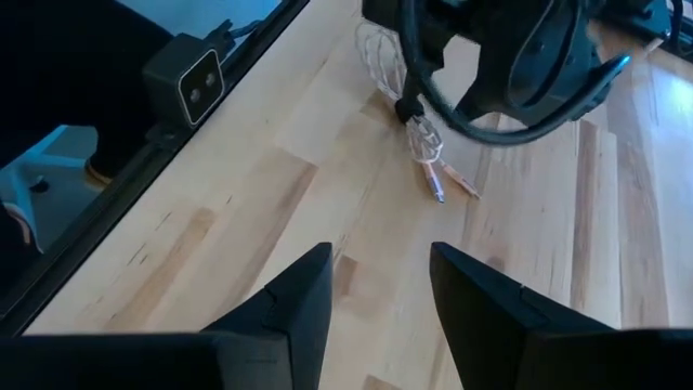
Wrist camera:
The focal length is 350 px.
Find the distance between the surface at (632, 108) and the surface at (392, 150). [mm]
323
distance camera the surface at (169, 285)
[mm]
212
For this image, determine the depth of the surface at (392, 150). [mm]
299
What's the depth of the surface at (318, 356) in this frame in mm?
84
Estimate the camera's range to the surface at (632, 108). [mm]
410
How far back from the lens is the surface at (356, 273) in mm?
242
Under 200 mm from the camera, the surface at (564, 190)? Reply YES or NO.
NO
